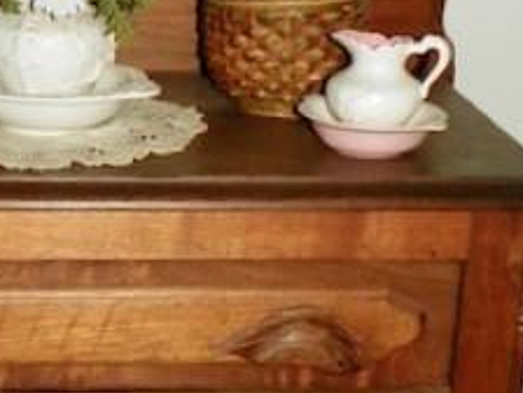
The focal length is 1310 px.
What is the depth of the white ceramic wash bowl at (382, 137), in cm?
135.7
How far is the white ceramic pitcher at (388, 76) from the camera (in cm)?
134.7
